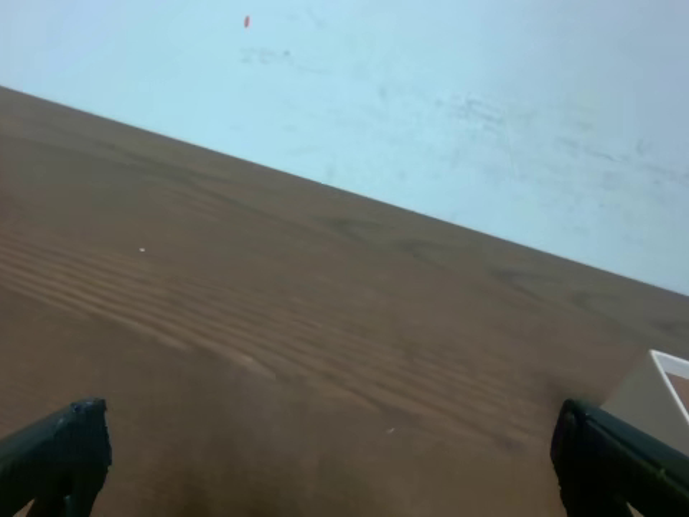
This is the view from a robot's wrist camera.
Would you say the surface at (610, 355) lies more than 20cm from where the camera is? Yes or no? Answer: yes
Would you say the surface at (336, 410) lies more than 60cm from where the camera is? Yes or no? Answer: no
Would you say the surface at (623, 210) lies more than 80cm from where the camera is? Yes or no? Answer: no
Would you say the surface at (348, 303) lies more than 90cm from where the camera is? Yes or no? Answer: no
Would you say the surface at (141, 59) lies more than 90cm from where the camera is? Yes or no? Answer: no
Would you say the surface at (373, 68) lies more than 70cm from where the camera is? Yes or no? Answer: no
